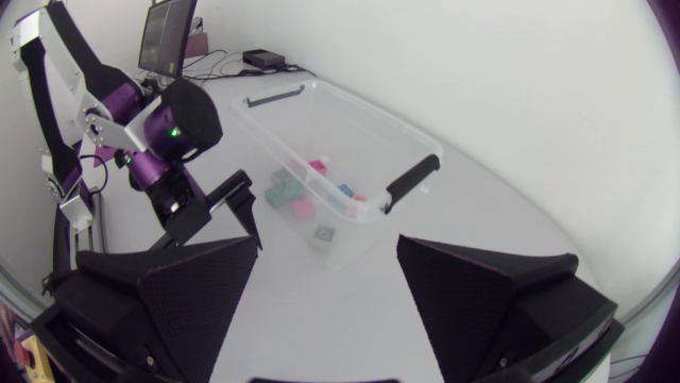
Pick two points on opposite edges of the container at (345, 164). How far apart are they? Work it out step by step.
Real size ≈ 23.8 cm
Edge pixels: (273, 209), (364, 100)
Size in pixels = √((364 − 273)² + (209 − 100)²) = 142 px
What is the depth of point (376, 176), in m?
0.407
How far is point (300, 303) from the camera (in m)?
0.300
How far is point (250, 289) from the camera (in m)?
0.304
